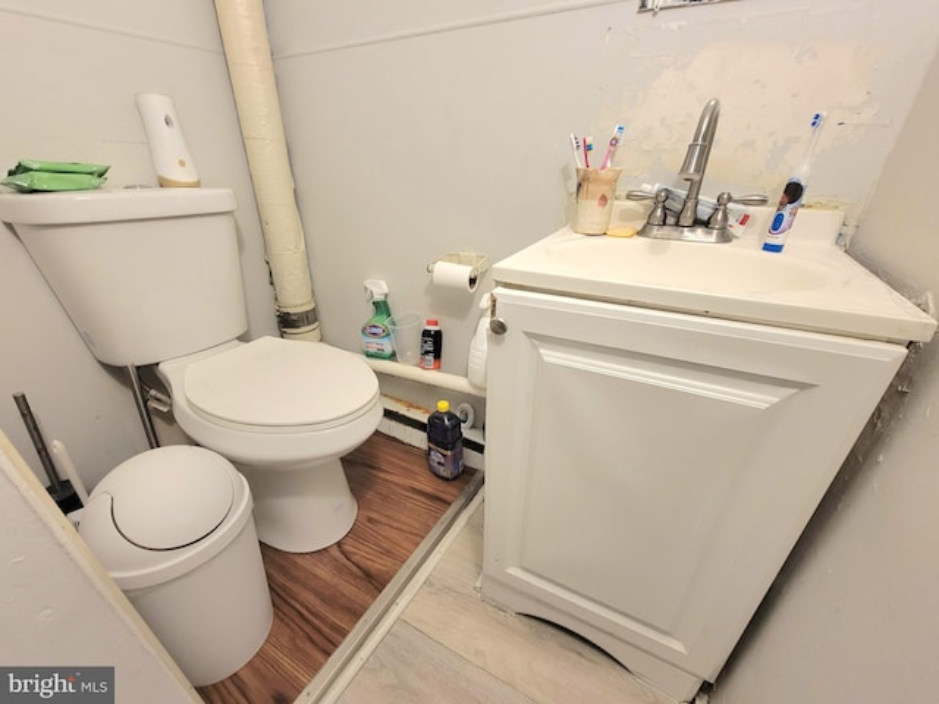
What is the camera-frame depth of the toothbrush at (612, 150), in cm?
76.7
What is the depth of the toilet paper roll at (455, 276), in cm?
101.1
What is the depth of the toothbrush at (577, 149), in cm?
81.3
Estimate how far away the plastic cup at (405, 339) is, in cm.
126.6
